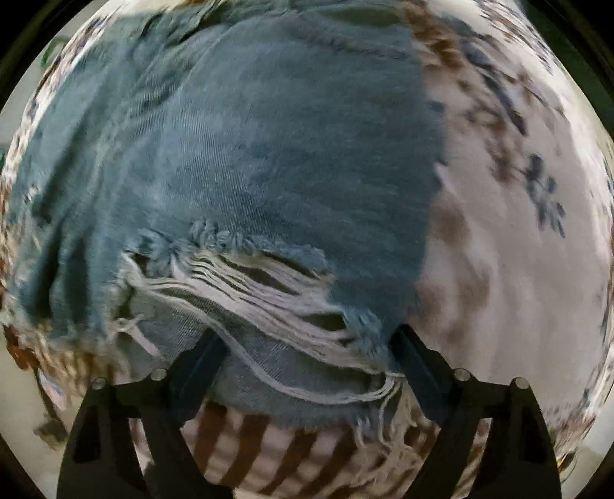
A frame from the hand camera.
> Let me know the depth of pixel 309,453. I need it in cm. Digits only.
9.4
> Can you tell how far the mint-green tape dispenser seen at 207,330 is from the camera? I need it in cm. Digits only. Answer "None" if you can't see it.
None
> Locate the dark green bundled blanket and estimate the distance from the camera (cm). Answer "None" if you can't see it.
None
